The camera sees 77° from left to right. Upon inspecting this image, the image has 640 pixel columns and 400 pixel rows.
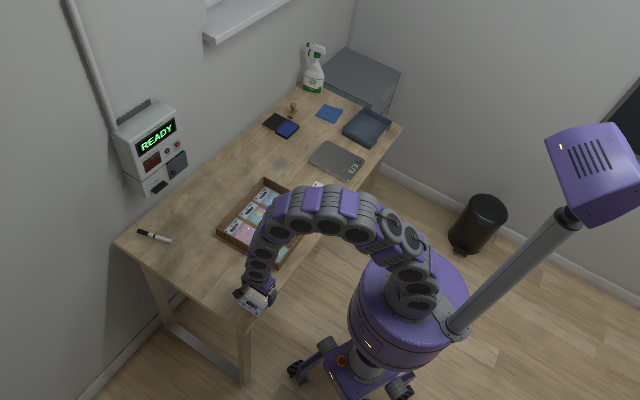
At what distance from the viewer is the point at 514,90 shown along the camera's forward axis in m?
2.157

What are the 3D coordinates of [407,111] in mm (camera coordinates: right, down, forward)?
(566, -572, 2601)

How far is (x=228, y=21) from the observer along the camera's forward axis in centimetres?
140.8

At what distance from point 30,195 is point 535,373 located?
2526 millimetres

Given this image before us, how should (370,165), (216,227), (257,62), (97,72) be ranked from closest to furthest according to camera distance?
1. (97,72)
2. (216,227)
3. (257,62)
4. (370,165)

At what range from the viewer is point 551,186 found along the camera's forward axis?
7.880 ft

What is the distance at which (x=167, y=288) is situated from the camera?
6.755ft

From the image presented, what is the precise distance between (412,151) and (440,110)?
396 millimetres

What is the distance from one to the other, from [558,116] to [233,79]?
1682mm

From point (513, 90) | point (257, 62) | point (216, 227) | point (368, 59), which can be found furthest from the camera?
point (368, 59)

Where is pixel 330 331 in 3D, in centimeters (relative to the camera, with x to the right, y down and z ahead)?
(5.9, 73.9, 226.2)

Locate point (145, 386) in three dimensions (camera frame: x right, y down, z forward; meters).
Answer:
(-0.855, 0.914, 1.971)

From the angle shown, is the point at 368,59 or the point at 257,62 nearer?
the point at 257,62

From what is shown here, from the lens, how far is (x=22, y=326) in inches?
51.39

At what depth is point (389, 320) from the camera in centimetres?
116.1

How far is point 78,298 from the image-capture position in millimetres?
1481

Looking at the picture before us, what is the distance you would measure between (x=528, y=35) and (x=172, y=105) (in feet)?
5.544

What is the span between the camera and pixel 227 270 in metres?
1.448

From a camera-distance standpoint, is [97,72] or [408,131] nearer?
[97,72]

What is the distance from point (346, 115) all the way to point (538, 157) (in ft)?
3.849

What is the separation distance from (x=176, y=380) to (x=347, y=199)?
1.609m

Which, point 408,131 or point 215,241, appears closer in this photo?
point 215,241

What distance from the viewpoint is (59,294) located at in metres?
1.382
